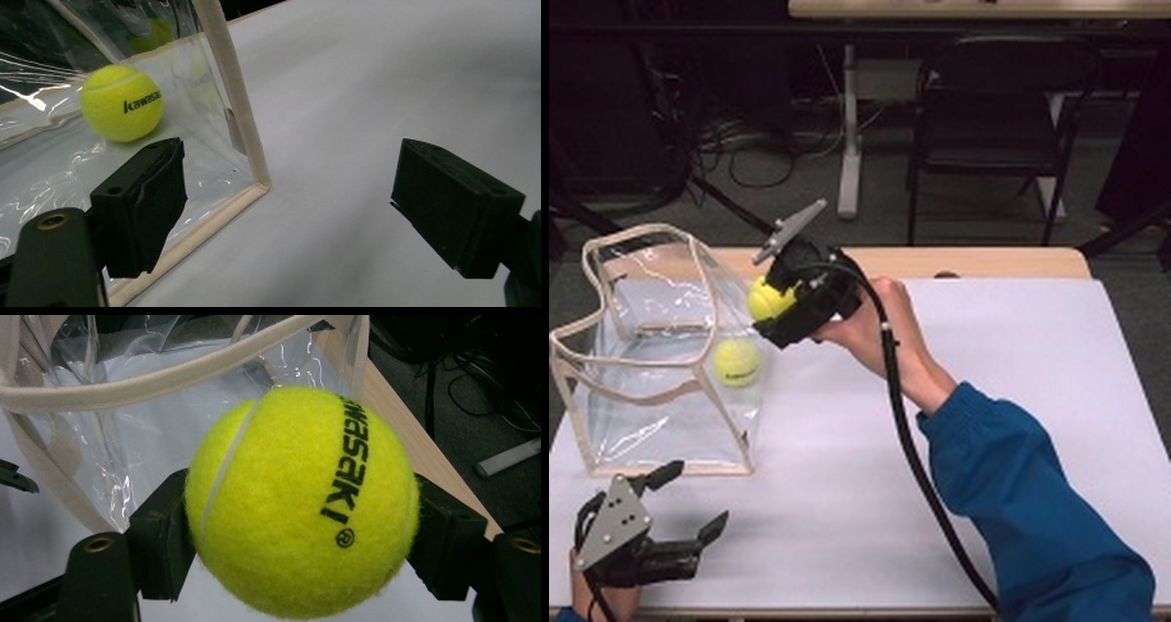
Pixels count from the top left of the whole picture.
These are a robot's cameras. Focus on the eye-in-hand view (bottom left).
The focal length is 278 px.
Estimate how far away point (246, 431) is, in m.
0.07
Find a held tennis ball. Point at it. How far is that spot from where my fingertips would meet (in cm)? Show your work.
Where the fingertips would meet: at (291, 489), depth ≈ 11.2 cm
Held tennis ball: at (304, 500), depth ≈ 6.0 cm
Ahead = object depth - fingertip depth = 6.0 - 11.2 = -5.2 cm
Right of the fingertips ≈ -0.1 cm
Down from the fingertips ≈ -0.1 cm
Total distance = √(ahead² + right² + down²) = √((-5.2)² + (-0.1)² + (-0.1)²) = 5.2 cm
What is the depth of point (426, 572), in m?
0.08
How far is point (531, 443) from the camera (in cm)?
129.5
